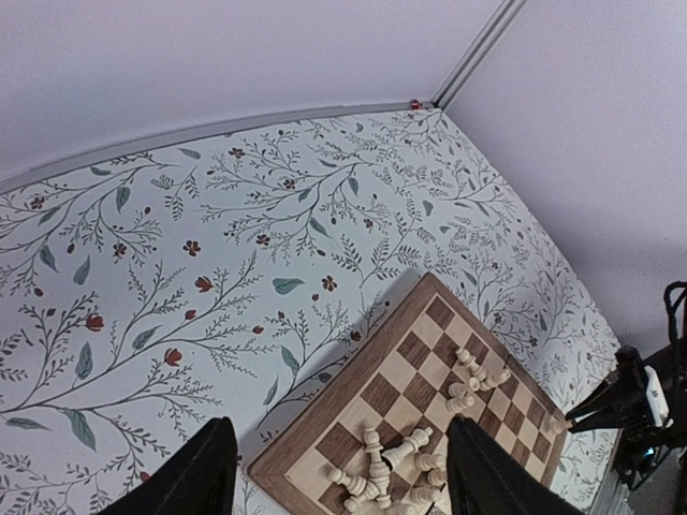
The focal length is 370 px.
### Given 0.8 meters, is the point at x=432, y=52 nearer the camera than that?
yes

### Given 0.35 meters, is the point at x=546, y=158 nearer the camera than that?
no

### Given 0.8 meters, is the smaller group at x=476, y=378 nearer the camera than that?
yes

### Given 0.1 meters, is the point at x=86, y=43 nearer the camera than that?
no

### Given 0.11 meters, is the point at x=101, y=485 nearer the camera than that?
no

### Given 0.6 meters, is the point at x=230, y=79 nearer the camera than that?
yes

